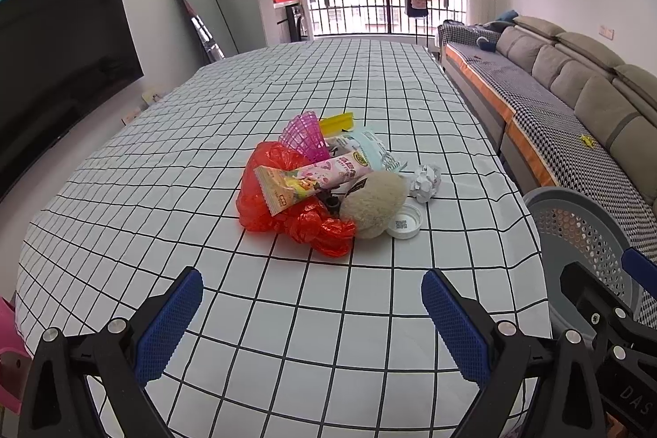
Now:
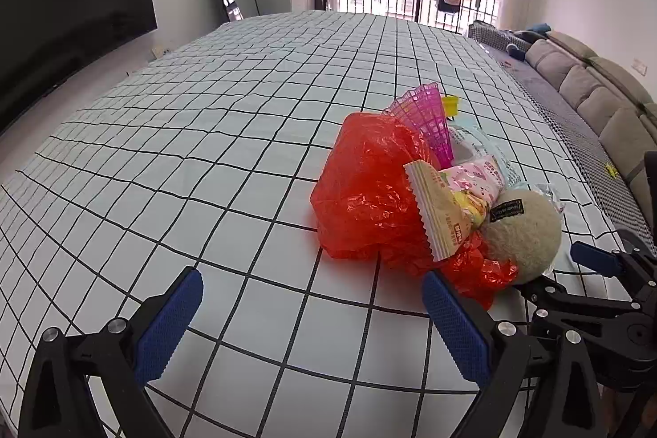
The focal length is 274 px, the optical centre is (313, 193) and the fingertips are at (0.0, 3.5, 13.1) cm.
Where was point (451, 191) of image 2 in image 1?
[285, 179]
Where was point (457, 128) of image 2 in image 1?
[345, 136]
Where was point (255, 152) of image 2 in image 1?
[214, 176]
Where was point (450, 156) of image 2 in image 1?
[321, 158]
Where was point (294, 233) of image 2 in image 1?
[231, 222]
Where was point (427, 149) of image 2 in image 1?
[291, 158]
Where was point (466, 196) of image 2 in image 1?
[300, 181]
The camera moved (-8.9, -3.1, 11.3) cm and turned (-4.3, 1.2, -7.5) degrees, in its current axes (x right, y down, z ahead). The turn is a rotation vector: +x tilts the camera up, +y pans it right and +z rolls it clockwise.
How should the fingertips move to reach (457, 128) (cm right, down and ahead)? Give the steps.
In image 1: (345, 136)
Lens distortion: too large to triangulate
Depth: about 22.1 cm
Right of the camera: about 13.2 cm
Down from the camera: about -5.9 cm
From the fingertips = (right, down, depth) - fingertips = (13.2, -5.9, 22.1) - (0.0, 3.5, 13.1) = (13.2, -9.4, 9.0) cm
Is that point where the fingertips would close? no
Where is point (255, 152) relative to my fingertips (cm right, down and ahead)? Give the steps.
In image 1: (214, 176)
Lens distortion: too large to triangulate
Depth: about 25.7 cm
Right of the camera: about -5.6 cm
Down from the camera: about -3.9 cm
From the fingertips = (right, down, depth) - fingertips = (-5.6, -3.9, 25.7) - (0.0, 3.5, 13.1) = (-5.6, -7.4, 12.6) cm
Is that point where the fingertips would close? no
